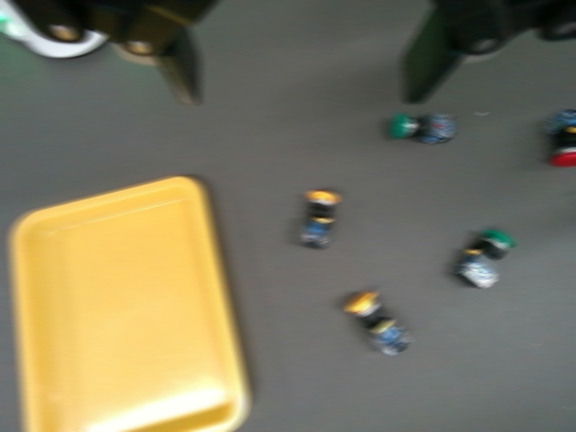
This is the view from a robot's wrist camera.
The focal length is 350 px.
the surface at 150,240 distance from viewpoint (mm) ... 490
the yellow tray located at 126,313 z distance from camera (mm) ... 468
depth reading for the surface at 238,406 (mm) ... 413
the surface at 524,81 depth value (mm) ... 554
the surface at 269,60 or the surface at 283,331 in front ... surface at 283,331
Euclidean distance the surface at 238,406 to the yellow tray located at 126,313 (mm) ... 194
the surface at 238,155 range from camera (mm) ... 522
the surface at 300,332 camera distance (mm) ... 466
